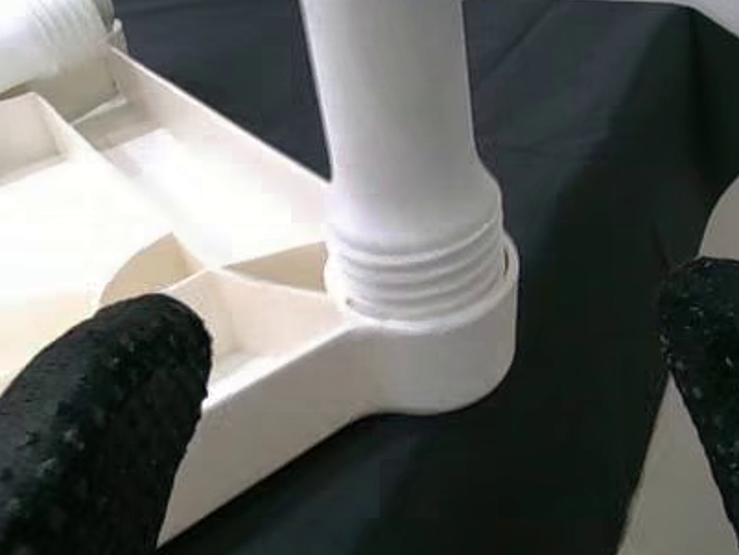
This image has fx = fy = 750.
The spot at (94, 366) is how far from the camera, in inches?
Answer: 3.0
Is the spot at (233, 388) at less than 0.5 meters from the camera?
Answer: Yes
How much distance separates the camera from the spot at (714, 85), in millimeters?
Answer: 493
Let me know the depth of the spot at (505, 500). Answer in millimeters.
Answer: 253
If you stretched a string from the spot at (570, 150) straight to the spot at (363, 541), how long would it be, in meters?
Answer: 0.235
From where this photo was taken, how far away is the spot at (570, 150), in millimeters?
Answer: 375
